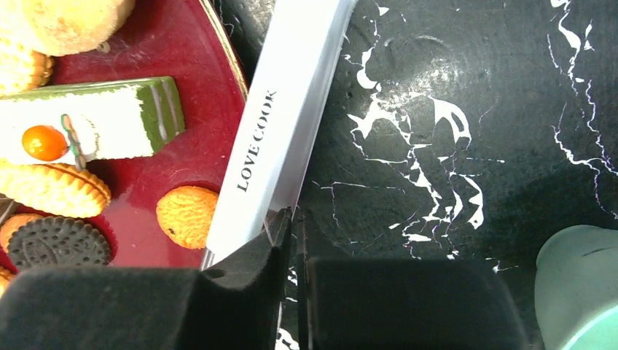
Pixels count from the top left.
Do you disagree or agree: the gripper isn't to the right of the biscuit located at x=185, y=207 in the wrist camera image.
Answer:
disagree
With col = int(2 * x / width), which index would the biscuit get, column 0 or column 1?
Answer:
column 0
